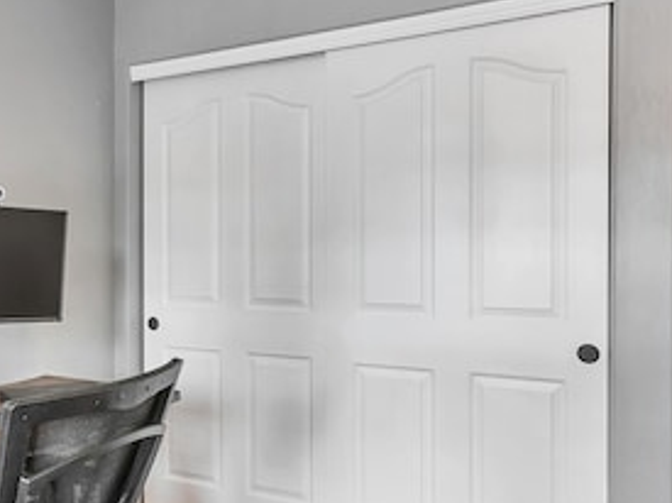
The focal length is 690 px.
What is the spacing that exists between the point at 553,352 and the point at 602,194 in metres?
0.53

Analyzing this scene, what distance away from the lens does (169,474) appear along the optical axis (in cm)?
306

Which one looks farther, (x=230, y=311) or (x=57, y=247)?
(x=230, y=311)

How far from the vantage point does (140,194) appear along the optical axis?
10.1ft

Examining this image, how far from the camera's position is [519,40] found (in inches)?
99.8

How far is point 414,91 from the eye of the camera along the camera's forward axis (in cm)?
265

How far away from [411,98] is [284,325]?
101cm

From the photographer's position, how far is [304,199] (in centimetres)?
284

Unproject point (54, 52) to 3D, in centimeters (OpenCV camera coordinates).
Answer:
(-116, -83, 266)

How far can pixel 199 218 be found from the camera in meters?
2.99

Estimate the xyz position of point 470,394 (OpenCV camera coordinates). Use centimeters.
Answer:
(43, 50, 259)

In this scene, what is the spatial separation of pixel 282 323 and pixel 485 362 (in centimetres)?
79

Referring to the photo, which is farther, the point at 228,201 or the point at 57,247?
the point at 228,201

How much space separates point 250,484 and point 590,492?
1273mm

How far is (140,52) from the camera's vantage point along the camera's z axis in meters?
3.04

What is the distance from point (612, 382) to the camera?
96.0 inches

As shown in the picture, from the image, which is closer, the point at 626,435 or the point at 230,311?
the point at 626,435

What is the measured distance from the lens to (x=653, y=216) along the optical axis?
2.38 m

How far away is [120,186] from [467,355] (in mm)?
1633

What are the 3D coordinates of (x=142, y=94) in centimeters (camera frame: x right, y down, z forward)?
(-90, -73, 308)

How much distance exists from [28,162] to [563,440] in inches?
84.2
